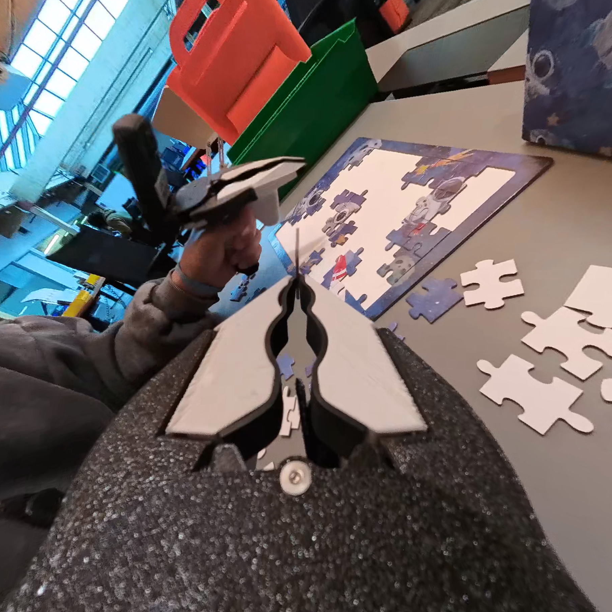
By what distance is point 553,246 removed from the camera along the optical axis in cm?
16.8

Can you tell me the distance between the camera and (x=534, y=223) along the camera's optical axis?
7.19 inches

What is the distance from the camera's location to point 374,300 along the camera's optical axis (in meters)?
0.239

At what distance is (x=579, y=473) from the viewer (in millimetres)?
117

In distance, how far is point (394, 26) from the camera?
8.580 ft

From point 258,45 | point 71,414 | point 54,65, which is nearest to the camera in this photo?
point 71,414

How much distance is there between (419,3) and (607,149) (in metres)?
3.888

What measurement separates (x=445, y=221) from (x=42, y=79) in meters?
7.233

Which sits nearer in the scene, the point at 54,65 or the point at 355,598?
the point at 355,598

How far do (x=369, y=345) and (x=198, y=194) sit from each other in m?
0.284

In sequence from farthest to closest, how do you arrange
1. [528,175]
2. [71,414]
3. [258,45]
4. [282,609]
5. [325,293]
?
[258,45] → [71,414] → [528,175] → [325,293] → [282,609]

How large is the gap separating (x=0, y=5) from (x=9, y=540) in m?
5.852

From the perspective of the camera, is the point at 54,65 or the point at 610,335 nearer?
the point at 610,335

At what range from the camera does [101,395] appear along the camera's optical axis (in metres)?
0.365

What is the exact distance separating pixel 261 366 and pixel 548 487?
0.139 metres

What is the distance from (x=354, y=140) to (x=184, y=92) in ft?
1.507

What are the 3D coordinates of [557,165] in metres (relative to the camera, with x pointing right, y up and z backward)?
(0.173, 0.097, -0.192)

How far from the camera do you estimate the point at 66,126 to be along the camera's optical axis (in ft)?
15.882

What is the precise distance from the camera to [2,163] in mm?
4781

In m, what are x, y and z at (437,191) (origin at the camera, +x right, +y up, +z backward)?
(0.122, 0.108, -0.256)

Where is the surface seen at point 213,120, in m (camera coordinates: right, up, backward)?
(-0.230, 0.457, -0.658)

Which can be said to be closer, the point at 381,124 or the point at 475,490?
the point at 475,490

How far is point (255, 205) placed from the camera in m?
0.303
